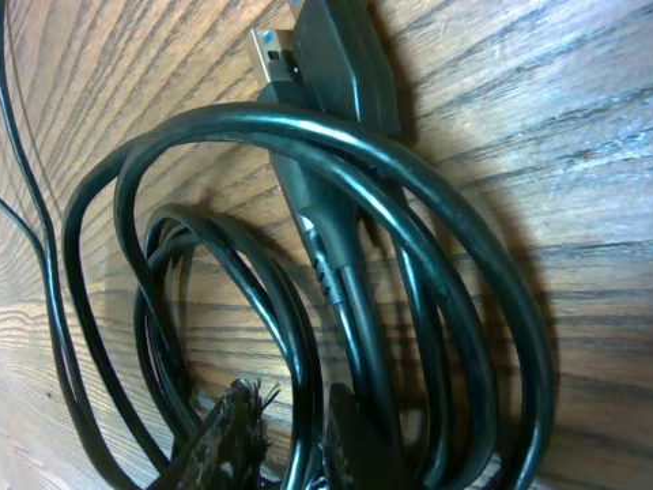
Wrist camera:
Compute the depth of point <440, 400> in camera coordinates. Tell me briefly.
Estimated at 83 mm.
Distance of point <225, 211> from the lens? Tell me briefly.
It's 125 mm away.
is point <4, 287> more distant from the lens than point <442, 157>
yep
What's the depth of point <350, 226> in this frame? Tell me briefly.
About 86 mm.
please estimate depth for point <548, 172>
Tell me briefly.
The depth is 70 mm.
Looking at this photo, what's the depth of point <489, 458>? Tell me briefly.
Point <489, 458> sits about 82 mm away.
